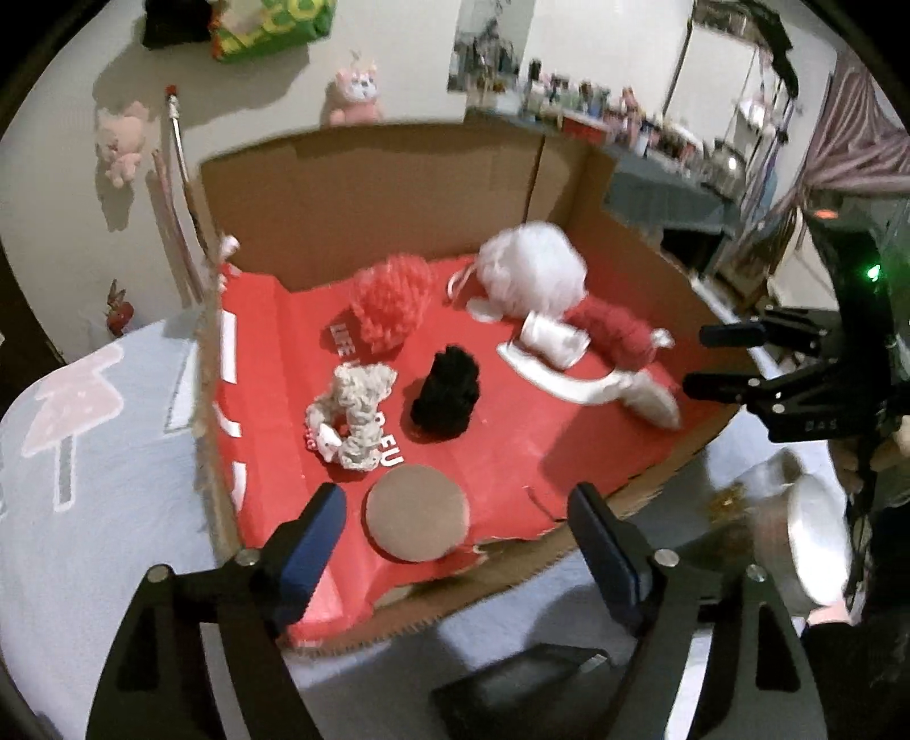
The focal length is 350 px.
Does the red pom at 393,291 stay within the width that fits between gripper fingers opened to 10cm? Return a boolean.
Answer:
true
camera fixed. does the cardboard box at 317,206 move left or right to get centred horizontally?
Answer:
right
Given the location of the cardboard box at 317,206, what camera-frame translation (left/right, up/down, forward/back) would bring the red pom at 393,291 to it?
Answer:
left by 6.5cm / up by 7.7cm / forward by 1.4cm
